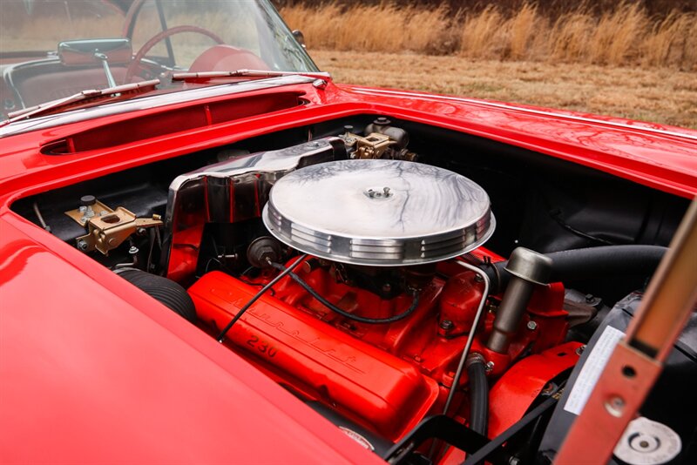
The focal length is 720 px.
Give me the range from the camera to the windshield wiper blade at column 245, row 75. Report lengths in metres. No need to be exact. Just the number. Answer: 1.8
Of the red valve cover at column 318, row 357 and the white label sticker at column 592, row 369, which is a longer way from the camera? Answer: red valve cover
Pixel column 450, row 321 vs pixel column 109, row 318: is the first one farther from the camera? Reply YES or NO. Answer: YES.
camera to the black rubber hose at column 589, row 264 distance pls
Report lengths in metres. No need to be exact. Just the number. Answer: 1.2
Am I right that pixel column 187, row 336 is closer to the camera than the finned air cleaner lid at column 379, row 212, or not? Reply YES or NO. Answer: YES.
